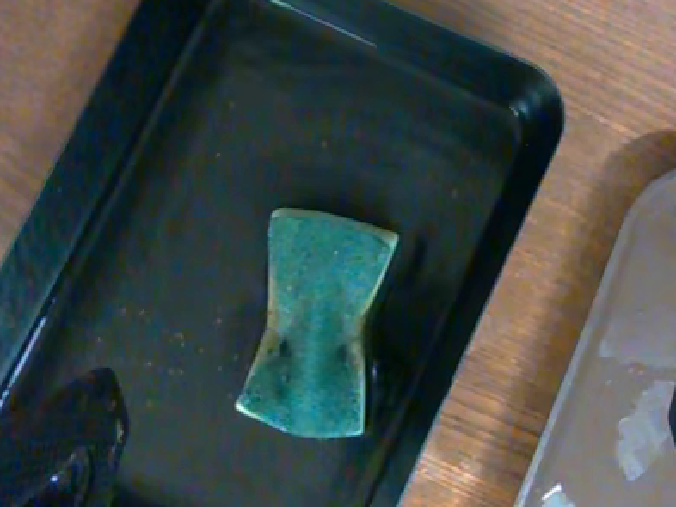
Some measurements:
- Need the left-right offset of the narrow black tray near [74, 198] wrt the fingertips.
Options: left 14.8 cm | right 14.8 cm
- left 14.8 cm
- Check the distance from my fingertips to the green sponge near [315, 323].
Options: 14.8 cm | 9.1 cm
- 14.8 cm
- How far should the end effector advance along its axis to be level with the narrow black tray near [74, 198]?
Options: 15.4 cm | 33.9 cm
- 15.4 cm
